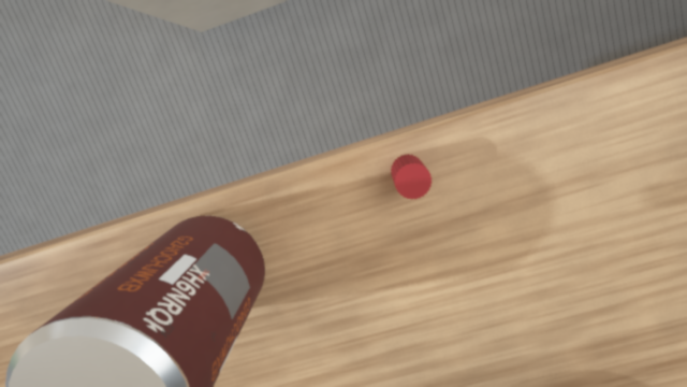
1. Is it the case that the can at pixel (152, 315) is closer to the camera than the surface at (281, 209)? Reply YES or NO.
YES
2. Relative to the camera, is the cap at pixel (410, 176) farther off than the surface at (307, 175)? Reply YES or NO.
NO
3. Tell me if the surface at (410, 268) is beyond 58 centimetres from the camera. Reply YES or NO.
NO
